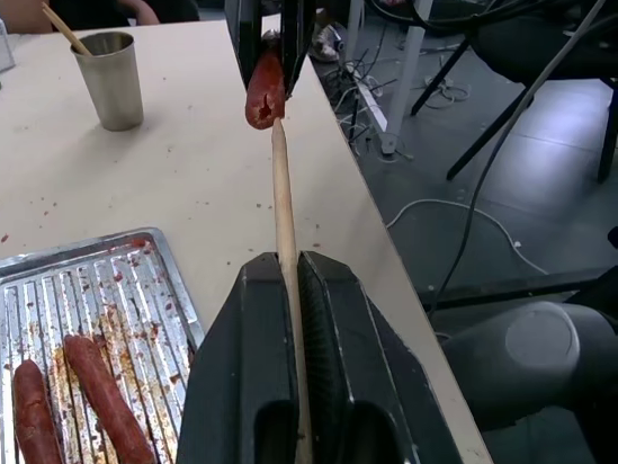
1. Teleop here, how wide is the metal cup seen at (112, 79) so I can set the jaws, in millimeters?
I'd say 54 mm.
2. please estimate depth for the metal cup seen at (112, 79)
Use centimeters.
The depth is 44.7 cm.
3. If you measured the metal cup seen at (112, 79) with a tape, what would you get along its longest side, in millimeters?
Roughly 100 mm at its longest.
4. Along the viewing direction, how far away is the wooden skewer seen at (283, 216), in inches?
I'd say 4.2 in.
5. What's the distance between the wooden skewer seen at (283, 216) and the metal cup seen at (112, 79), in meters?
Approximately 0.404 m.
